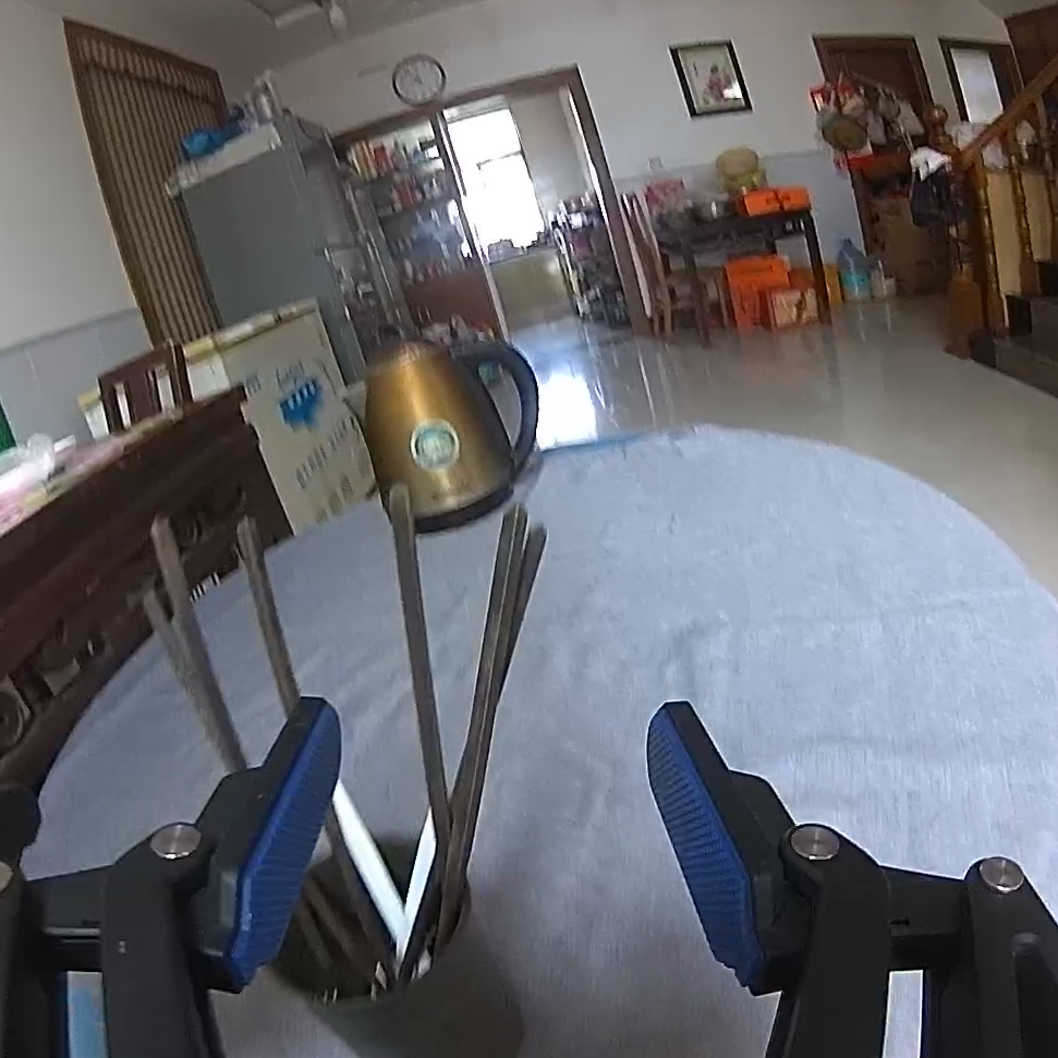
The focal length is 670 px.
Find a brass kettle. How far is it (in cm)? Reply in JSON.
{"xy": [435, 433], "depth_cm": 72.0}
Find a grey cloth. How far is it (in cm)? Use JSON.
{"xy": [865, 649], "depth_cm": 38.4}
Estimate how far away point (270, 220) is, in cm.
271.4
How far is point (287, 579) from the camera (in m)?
0.76
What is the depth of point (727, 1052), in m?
0.20
